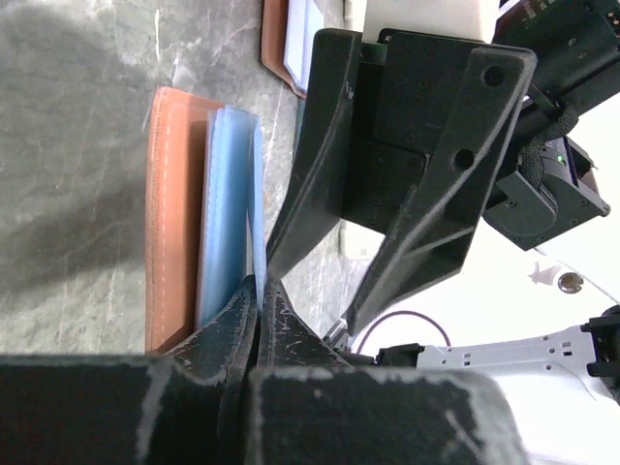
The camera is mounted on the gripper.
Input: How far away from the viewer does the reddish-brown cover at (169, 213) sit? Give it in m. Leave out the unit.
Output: 0.116
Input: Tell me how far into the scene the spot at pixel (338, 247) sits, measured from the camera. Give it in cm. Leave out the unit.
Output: 64.8
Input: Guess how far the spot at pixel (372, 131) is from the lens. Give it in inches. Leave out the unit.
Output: 8.4
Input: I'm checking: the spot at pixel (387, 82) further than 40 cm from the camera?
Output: Nope.
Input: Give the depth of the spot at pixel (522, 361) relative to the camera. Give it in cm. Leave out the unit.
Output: 45.9
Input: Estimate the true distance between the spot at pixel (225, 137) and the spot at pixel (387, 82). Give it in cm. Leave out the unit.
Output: 10.6
